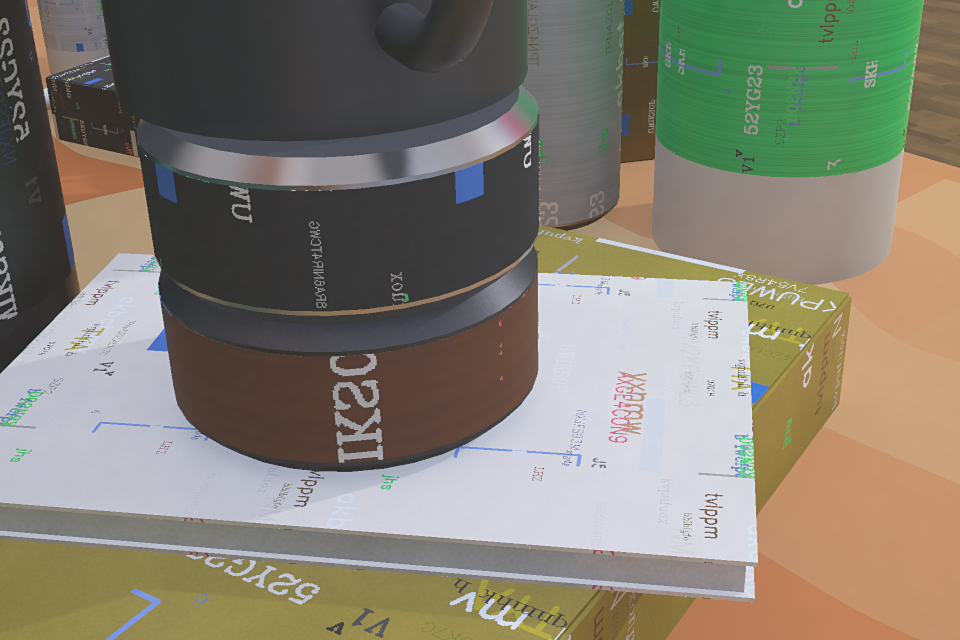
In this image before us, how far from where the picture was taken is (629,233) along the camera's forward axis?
0.49 metres

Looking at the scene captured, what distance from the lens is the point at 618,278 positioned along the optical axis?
35.5 cm

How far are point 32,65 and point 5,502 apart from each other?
0.14 m

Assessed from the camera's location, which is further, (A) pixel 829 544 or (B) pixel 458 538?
(A) pixel 829 544

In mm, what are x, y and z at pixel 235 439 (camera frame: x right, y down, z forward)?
(-51, 25, 274)

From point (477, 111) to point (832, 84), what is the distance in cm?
19.5

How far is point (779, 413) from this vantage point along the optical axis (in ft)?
1.08

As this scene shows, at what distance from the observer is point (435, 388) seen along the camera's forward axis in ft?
0.87

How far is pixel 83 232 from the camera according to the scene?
509 millimetres

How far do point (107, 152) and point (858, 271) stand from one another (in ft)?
1.10

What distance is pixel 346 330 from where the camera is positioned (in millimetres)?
258

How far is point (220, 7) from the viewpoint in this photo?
24.1 centimetres

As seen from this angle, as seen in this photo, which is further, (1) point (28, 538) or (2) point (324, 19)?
(1) point (28, 538)

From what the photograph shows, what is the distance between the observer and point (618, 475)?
0.27m

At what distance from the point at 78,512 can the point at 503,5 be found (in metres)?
0.13

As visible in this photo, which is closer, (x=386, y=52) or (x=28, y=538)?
(x=386, y=52)

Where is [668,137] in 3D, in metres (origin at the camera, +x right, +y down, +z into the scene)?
(0.066, -0.064, 0.457)
